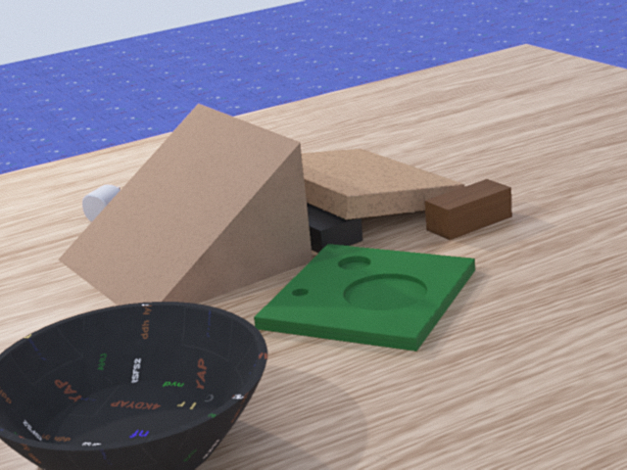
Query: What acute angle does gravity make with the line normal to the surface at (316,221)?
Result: ~0 degrees
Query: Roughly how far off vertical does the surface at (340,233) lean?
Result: ~0 degrees
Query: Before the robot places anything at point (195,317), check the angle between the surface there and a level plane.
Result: ~64 degrees
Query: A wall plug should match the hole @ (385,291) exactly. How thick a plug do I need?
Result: ~2 inches
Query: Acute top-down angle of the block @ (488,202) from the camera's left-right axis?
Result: ~34 degrees
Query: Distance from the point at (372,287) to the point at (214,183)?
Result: ~5 inches
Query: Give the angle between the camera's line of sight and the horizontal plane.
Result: ~23 degrees
